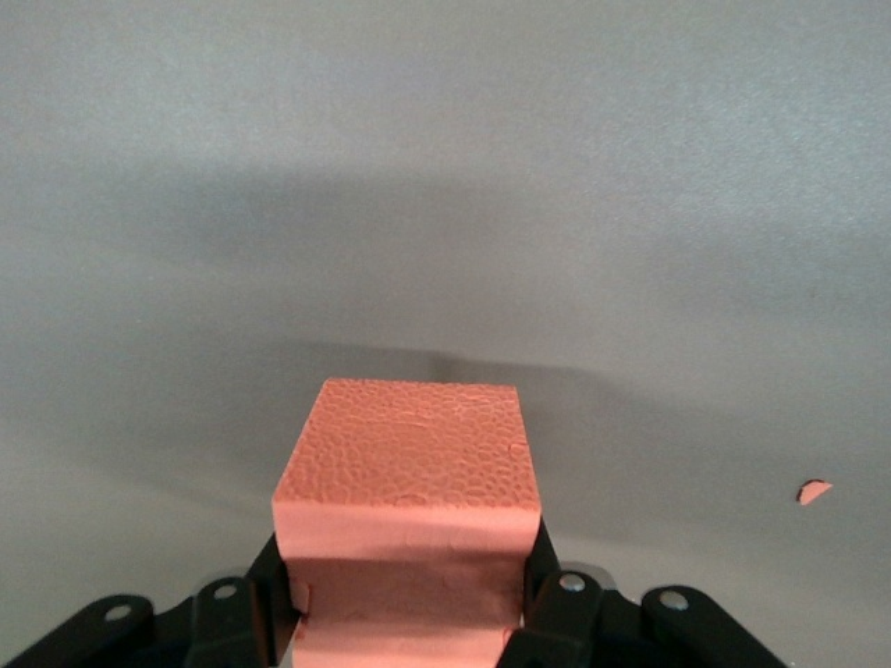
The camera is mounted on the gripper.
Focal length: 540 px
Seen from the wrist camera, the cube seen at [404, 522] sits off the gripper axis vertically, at 2.2 cm up.
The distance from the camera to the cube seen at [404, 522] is 12.3 cm.
